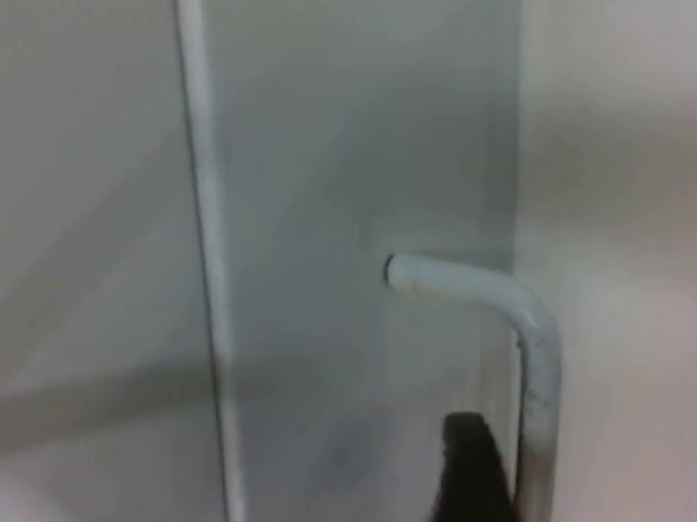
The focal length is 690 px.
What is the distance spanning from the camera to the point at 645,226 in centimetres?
14.2

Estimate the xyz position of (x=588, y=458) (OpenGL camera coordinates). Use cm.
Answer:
(5.6, -4.6, -16.1)

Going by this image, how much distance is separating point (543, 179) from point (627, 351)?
0.042 meters

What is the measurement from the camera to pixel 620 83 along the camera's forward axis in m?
0.139

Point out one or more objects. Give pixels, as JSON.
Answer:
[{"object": "bent white handle", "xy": [530, 337]}]

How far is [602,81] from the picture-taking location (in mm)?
141

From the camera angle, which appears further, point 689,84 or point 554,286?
point 554,286

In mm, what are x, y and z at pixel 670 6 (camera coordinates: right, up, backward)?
(60, 48, -131)

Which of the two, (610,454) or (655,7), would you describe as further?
(610,454)

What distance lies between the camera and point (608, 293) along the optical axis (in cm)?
15.0

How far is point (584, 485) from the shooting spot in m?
0.164

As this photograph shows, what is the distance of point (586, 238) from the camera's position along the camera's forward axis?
15.0 cm

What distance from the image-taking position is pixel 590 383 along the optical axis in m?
0.157

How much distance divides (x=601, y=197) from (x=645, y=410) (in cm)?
4.8

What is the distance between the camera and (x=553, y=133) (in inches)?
5.88

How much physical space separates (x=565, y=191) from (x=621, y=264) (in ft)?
0.064

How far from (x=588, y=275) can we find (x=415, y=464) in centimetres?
5.6
